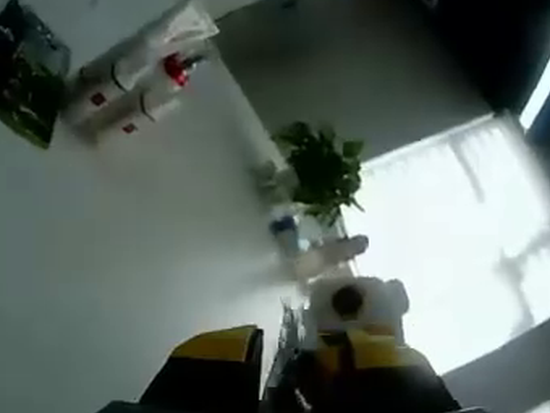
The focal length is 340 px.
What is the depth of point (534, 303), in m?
2.019
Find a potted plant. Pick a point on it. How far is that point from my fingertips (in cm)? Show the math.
Where the fingertips would meet: pixel (296, 308), depth ≈ 12.4 cm
Potted plant: pixel (325, 164), depth ≈ 116.7 cm
Ahead = object depth - fingertip depth = 116.7 - 12.4 = 104.3 cm
Right of the fingertips ≈ 8.0 cm
Down from the fingertips ≈ -9.1 cm
Total distance = √(ahead² + right² + down²) = √(104.3² + 8.0² + (-9.1)²) = 105.0 cm
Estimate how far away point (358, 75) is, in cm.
286.9
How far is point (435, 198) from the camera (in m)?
2.452
